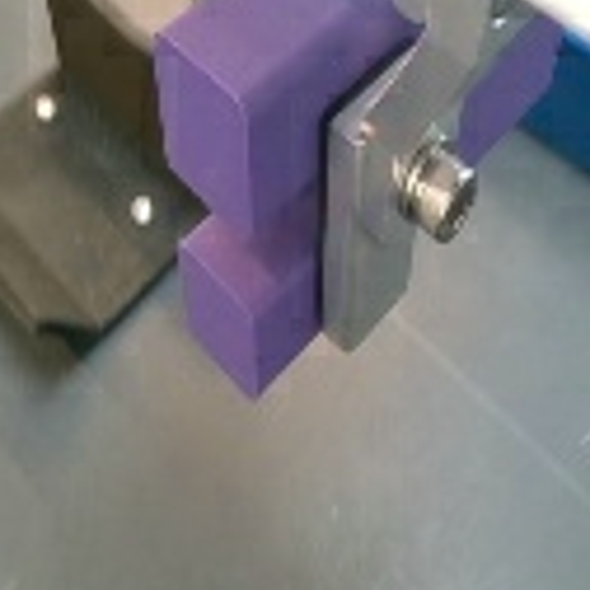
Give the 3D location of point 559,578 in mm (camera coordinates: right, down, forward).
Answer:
(106, 85, 286)

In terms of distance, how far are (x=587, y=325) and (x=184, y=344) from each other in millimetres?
188

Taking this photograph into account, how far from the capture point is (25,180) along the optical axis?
14.29 inches

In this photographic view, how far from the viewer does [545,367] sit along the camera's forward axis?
33.4 cm

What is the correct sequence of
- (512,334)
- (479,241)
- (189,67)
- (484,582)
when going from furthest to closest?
(479,241)
(512,334)
(484,582)
(189,67)

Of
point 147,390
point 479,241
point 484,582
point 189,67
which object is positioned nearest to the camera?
point 189,67

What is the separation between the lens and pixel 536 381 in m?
0.330

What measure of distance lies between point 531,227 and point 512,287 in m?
0.033

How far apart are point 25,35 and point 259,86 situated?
360 mm

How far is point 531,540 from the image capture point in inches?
11.56

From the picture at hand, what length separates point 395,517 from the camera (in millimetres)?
296

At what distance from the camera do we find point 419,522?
0.296 metres

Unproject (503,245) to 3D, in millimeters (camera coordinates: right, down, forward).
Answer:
(103, -18, 367)

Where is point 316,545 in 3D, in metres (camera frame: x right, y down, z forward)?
(0.008, 0.076, 0.289)

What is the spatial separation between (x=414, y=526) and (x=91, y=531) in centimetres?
13.1

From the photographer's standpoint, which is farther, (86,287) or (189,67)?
(86,287)

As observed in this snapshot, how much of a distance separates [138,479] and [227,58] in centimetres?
21.2

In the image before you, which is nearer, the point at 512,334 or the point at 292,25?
the point at 292,25

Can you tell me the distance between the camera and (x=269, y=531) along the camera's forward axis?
290 millimetres

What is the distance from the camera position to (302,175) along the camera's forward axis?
119 mm

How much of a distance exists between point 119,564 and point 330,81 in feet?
0.684

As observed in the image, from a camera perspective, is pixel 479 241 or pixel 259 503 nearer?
pixel 259 503

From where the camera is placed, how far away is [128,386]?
0.319 m
